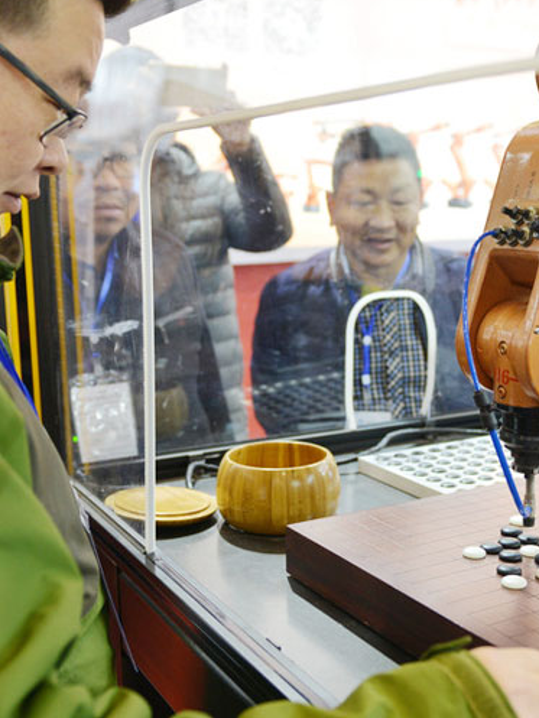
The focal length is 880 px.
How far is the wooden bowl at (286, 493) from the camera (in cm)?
138.5
